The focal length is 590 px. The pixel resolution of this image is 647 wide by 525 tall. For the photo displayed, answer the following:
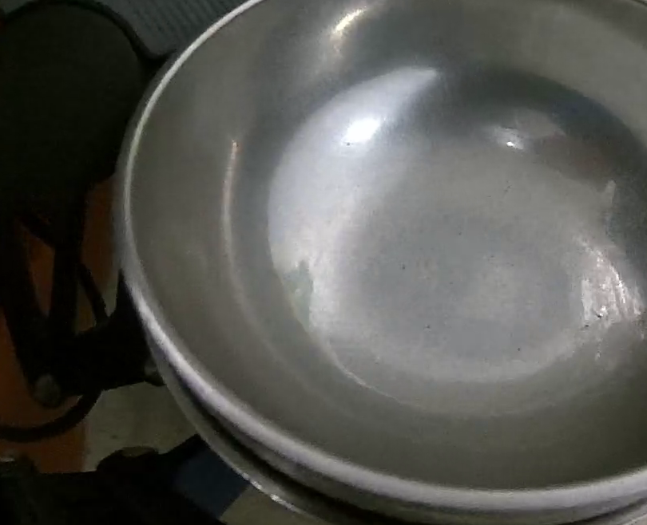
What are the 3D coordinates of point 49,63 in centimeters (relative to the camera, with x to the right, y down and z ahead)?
(-6.2, -4.3, 11.6)

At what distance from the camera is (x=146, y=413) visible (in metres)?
0.173

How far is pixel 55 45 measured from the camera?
116 millimetres

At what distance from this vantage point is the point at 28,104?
11.7 cm

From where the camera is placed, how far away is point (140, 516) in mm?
74

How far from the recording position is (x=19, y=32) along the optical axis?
0.114 metres

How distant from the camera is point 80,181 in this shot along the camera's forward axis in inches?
4.78

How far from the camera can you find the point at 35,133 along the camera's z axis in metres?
0.118

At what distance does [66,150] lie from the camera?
120mm

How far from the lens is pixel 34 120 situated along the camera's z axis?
11.8 cm

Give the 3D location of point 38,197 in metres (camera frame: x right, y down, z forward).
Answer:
(-0.064, -0.014, 0.121)
